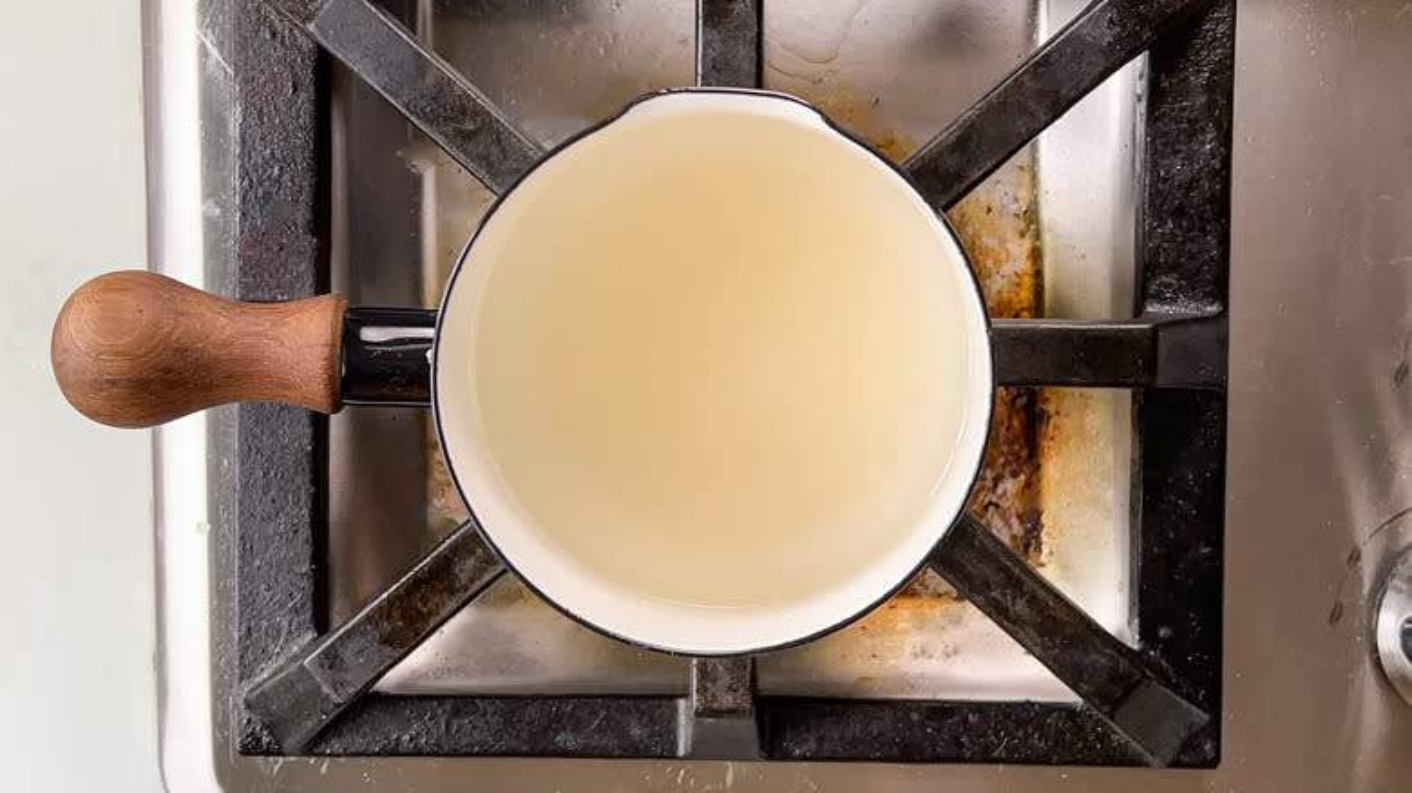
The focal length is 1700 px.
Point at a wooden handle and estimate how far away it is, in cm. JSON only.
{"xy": [190, 352], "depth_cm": 43.4}
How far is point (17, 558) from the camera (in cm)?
57.0
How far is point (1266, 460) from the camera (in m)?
0.550
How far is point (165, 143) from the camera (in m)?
0.542
